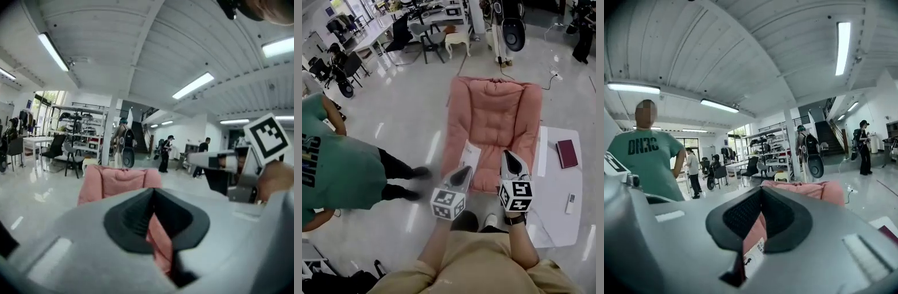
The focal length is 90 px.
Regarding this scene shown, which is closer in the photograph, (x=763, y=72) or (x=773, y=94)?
(x=763, y=72)

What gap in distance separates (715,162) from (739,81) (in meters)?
2.740

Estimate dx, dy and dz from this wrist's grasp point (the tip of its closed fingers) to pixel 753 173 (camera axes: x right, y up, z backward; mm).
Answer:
(68, -818, -2722)

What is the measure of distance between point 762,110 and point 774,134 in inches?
48.34

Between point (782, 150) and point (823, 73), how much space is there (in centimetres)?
261.9

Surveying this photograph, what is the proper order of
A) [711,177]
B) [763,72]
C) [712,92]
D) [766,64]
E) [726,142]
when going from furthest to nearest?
[726,142] > [711,177] > [712,92] > [763,72] > [766,64]

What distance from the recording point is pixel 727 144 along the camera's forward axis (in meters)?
5.096

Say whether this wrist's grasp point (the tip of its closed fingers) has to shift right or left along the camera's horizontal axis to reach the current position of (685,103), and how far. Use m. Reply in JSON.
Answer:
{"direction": "left", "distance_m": 2.093}

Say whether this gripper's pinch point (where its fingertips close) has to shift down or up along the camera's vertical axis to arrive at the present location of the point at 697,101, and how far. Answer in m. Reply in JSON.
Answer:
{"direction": "up", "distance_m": 1.265}

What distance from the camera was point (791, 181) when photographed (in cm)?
246.1

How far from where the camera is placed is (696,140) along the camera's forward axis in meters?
4.996

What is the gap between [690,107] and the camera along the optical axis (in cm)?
253.0

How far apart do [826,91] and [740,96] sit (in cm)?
294.4

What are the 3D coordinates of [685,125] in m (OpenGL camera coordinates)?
(-3.035, 0.931, -3.555)

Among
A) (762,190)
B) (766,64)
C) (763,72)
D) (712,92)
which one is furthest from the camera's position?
(712,92)

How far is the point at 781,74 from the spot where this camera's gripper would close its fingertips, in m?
2.243

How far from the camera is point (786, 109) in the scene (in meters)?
2.943

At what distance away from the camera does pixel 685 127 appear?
3.670 meters

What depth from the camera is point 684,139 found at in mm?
4522

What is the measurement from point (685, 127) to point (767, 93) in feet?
13.038

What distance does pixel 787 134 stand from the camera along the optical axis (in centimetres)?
293.0

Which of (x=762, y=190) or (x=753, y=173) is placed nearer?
(x=762, y=190)

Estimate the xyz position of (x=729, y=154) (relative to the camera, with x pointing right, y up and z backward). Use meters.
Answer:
(-1.178, -0.434, -4.869)

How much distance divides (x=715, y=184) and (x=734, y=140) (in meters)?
2.597

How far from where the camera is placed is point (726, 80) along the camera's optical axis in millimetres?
1768

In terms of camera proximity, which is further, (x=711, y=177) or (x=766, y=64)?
(x=711, y=177)

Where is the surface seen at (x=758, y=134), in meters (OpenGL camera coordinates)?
(0.295, 0.480, -3.332)
